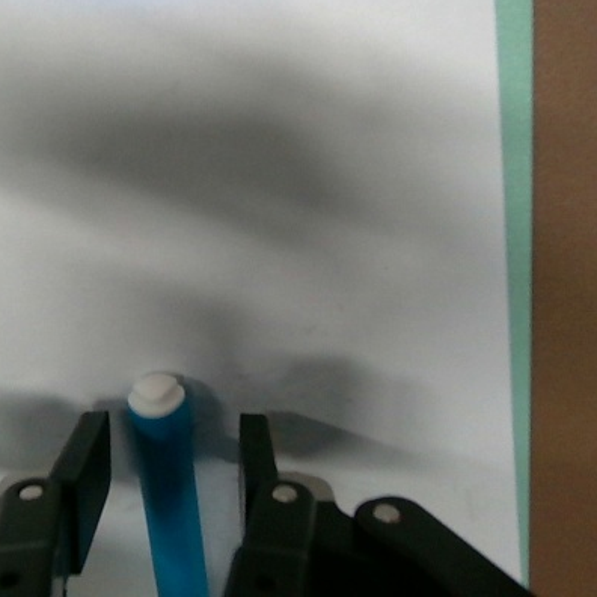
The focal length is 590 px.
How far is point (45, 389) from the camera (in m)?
0.164
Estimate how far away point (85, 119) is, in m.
0.142
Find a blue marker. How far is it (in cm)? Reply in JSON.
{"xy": [160, 409], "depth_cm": 14.9}
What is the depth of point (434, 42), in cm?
13.4
